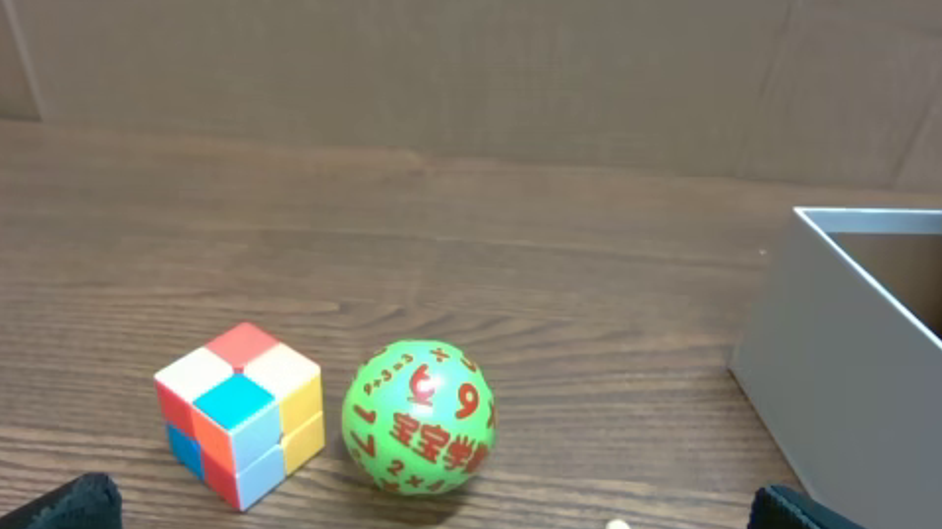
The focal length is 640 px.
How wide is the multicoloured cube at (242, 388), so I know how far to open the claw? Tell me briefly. Close to 7.2 cm.
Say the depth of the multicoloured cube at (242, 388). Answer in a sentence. That's 26.0 cm.
